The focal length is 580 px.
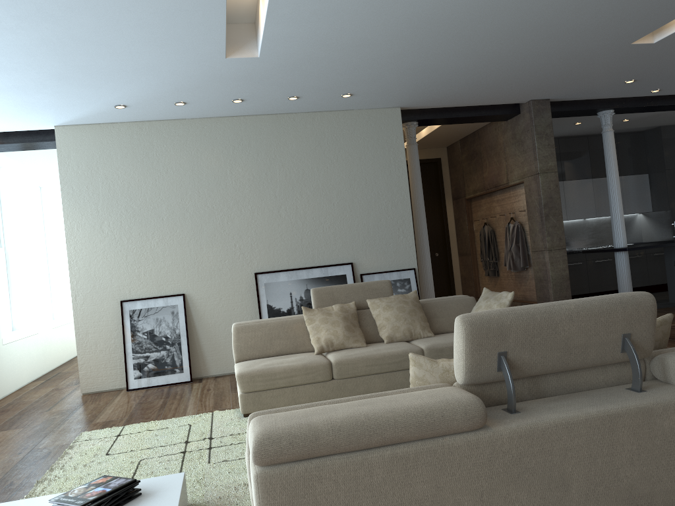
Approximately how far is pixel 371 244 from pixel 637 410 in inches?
206

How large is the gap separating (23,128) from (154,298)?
237 cm

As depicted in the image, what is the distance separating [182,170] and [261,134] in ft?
3.32

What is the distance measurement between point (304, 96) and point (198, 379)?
11.1ft

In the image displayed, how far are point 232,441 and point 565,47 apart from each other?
15.4ft

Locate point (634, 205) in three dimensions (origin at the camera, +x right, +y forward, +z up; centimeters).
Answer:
(554, 1090, 88)

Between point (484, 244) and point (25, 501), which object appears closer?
point (25, 501)

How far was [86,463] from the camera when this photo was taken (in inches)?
152

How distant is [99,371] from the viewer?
6493mm

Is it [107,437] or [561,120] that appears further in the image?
[561,120]

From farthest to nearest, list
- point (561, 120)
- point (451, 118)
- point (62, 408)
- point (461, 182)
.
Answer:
point (461, 182)
point (561, 120)
point (451, 118)
point (62, 408)

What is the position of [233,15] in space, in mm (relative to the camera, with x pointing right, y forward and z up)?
(-868, 4855, 1974)

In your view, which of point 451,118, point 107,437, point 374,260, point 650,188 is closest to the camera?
point 107,437

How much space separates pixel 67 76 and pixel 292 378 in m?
3.21

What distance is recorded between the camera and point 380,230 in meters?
7.17

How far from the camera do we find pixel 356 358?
4818 mm

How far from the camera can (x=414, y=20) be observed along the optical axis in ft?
15.1

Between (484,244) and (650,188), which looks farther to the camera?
(650,188)

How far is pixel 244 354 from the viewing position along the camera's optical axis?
5.14 meters

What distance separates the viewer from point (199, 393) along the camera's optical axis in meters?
5.88

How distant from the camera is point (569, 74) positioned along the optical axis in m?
6.62

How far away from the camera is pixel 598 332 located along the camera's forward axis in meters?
2.15

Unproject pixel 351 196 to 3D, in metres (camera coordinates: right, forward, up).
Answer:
(0.16, 7.11, 0.69)
